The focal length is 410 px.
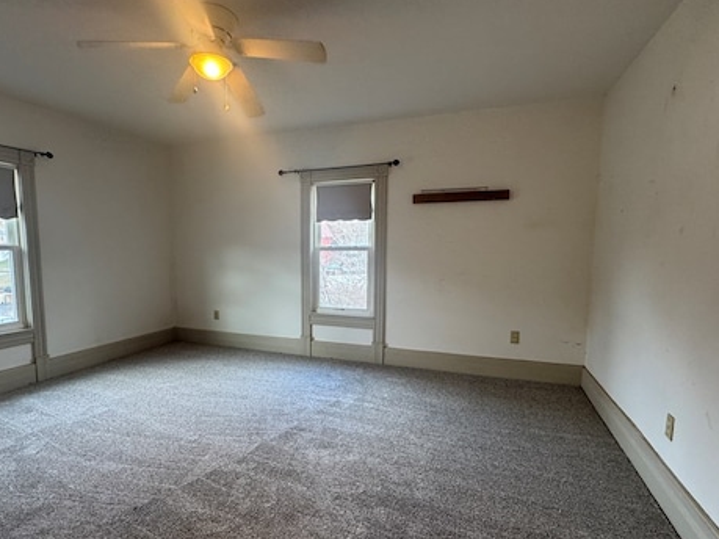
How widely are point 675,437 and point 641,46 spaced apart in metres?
2.35

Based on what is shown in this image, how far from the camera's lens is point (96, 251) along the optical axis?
13.4 feet

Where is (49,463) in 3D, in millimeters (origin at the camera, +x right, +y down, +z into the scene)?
(-1791, 1116, 2148)

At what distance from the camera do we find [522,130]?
393 centimetres

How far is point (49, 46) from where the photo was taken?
2.53 metres

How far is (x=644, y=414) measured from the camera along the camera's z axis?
8.09ft

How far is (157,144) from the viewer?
4876 millimetres

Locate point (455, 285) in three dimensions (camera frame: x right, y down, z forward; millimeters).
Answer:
(908, 176, 4150)

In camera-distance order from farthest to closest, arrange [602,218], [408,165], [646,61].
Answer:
[408,165] > [602,218] > [646,61]

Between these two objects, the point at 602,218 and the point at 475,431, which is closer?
the point at 475,431

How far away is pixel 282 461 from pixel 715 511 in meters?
1.94

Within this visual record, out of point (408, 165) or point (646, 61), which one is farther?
point (408, 165)

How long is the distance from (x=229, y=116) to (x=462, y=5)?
250 cm

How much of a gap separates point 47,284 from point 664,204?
4729 mm

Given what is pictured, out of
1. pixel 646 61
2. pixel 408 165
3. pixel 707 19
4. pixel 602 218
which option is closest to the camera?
pixel 707 19

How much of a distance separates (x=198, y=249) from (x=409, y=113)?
296 cm

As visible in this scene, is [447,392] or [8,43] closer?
[8,43]

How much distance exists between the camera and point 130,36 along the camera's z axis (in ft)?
8.06

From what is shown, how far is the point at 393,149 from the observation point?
4276mm

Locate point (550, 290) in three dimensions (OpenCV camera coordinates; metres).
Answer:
(1.70, 0.21, 3.92)

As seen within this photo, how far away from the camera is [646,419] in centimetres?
244

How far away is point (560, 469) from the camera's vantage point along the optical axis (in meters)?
2.40

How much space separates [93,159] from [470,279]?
399cm
